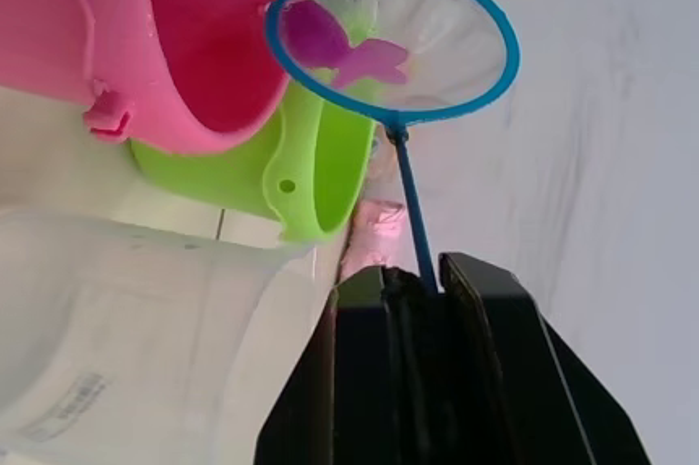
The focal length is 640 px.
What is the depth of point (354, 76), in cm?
18.8
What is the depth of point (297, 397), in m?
0.065
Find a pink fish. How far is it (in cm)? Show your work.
Position in the image: (317, 41)
Edge pixels: (283, 22), (398, 84)
Span in pixels = sqrt((398 - 283)^2 + (84 - 22)^2) = 131 px
Actual span ≈ 4.0 cm
Depth = focal length * actual span / span in pixels = 640 * 4.0 / 131 = 19.5 cm
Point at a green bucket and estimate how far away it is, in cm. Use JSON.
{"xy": [299, 174], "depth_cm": 26.9}
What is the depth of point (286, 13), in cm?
19.1
